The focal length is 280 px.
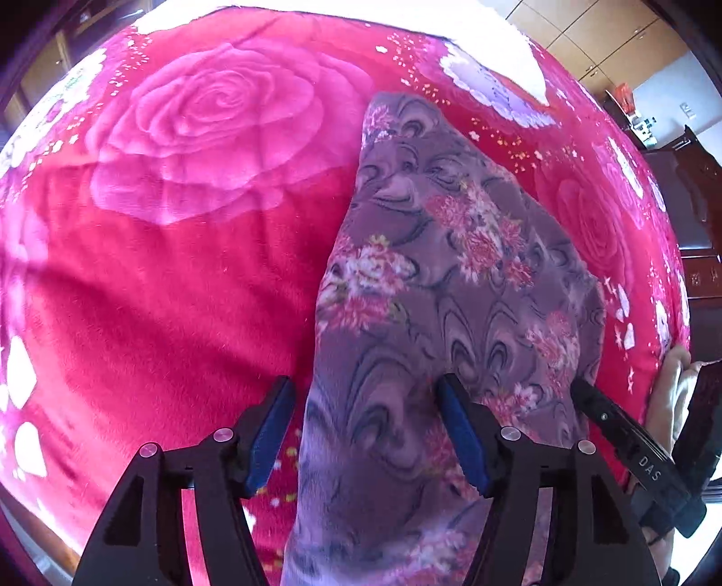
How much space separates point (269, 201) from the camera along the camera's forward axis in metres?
0.152

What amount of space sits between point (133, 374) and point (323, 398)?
4.27 inches

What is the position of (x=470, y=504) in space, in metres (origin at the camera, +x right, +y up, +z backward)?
(0.051, -0.096, -0.102)

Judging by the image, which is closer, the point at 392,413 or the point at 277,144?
the point at 392,413

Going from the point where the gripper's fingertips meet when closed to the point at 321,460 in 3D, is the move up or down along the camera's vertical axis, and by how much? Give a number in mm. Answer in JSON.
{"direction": "down", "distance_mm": 27}

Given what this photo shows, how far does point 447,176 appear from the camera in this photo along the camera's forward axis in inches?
5.28

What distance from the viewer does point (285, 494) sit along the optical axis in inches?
4.59

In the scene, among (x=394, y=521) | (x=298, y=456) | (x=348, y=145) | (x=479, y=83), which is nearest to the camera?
(x=394, y=521)

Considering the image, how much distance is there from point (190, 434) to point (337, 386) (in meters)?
0.087

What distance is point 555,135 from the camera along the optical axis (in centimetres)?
29.4

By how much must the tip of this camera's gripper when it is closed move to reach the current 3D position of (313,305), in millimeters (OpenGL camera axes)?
(-27, 33, -16)

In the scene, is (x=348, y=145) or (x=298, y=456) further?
(x=348, y=145)

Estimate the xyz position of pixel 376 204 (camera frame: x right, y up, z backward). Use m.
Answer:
(0.005, 0.046, -0.127)

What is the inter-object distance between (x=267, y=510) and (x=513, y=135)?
392 mm

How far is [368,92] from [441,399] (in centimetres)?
23.6

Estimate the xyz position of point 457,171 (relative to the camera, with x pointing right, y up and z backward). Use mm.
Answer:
(51, 72, -137)

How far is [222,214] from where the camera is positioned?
14.2cm

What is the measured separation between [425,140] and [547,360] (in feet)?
0.482

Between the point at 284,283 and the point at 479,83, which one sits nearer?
the point at 284,283

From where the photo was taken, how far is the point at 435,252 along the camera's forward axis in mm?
123

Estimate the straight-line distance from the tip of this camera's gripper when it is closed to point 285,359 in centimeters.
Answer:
4.0

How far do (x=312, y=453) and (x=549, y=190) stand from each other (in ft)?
1.037

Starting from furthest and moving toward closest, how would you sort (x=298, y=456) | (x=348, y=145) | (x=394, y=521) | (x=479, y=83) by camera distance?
(x=479, y=83), (x=348, y=145), (x=298, y=456), (x=394, y=521)

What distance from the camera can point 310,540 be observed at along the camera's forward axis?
8.5cm

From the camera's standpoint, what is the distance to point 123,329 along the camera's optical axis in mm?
113

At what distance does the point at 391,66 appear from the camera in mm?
210

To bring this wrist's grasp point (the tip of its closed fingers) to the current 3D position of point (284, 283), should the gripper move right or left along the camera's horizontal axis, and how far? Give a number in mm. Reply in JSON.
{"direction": "left", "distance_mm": 42}
